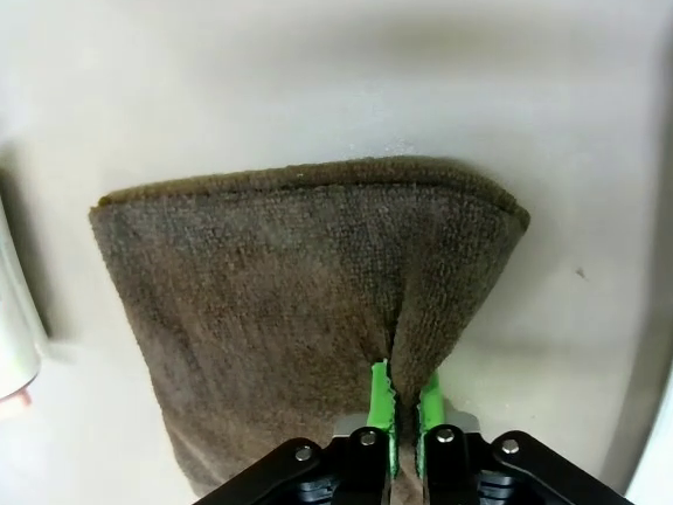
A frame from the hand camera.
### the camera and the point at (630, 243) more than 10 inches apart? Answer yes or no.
No.

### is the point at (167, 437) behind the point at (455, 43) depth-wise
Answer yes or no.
Yes.

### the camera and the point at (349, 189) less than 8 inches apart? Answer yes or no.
Yes.

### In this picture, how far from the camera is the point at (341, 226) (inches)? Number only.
5.3

